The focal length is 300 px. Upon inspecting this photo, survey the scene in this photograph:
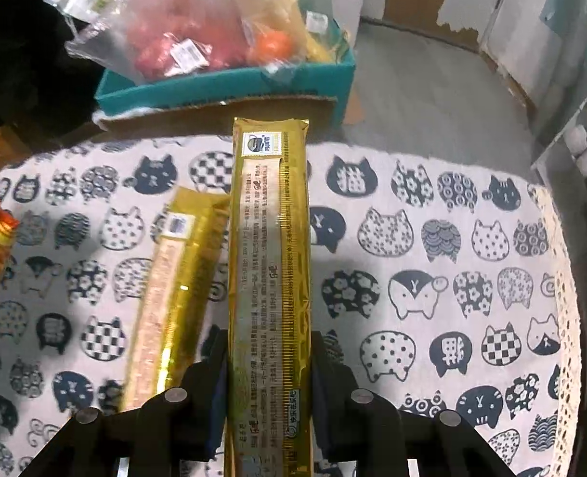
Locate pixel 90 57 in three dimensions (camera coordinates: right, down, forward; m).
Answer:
(-0.221, -0.215, 0.232)

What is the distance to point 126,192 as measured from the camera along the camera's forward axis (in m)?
0.214

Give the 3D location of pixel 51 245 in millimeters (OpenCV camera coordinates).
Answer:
(-207, 1, 194)

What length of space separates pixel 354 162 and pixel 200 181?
0.391ft

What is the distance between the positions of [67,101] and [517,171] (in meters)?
1.321

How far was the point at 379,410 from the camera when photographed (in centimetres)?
6.7

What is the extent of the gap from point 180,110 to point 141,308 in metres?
0.291

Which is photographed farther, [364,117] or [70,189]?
[364,117]

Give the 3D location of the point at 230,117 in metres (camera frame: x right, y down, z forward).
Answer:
(-0.083, -0.169, 0.380)

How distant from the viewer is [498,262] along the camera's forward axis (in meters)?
0.210

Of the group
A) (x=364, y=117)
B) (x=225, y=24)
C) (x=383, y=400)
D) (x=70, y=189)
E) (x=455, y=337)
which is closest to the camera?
(x=383, y=400)

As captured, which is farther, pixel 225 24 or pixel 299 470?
pixel 225 24

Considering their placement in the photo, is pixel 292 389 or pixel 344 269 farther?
pixel 344 269

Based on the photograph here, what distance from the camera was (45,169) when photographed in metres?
0.214

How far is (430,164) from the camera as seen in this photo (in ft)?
0.746

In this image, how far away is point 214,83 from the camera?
1.061ft

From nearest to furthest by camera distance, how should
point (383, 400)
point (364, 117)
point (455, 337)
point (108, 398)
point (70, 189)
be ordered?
point (383, 400) → point (108, 398) → point (455, 337) → point (70, 189) → point (364, 117)

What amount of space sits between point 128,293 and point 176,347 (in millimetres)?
70

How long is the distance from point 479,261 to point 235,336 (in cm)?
21.0

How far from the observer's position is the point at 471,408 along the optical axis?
0.164m

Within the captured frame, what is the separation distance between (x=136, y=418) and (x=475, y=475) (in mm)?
89

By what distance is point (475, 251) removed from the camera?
0.214m

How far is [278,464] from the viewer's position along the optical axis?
0.254 feet
